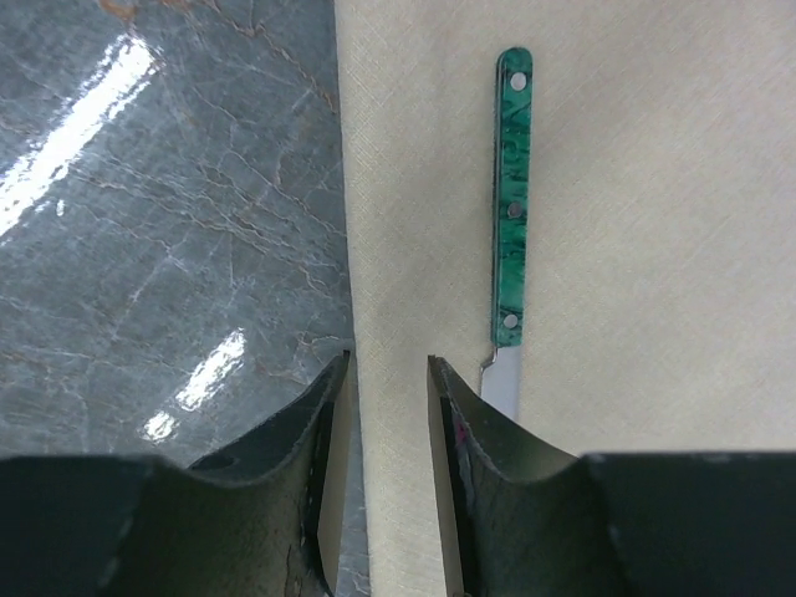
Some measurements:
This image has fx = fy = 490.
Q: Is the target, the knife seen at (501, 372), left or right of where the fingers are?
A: Confirmed: right.
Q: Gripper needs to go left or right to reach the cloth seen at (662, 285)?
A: That's right.
